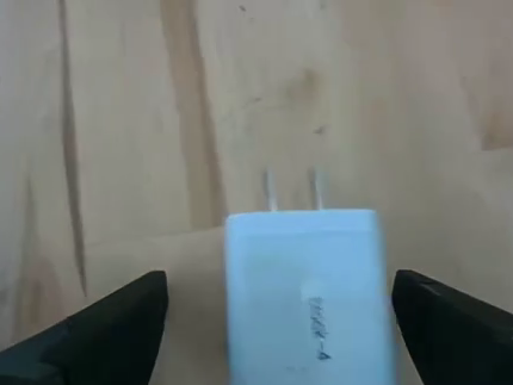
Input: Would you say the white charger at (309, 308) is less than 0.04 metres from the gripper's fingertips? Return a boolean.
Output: true
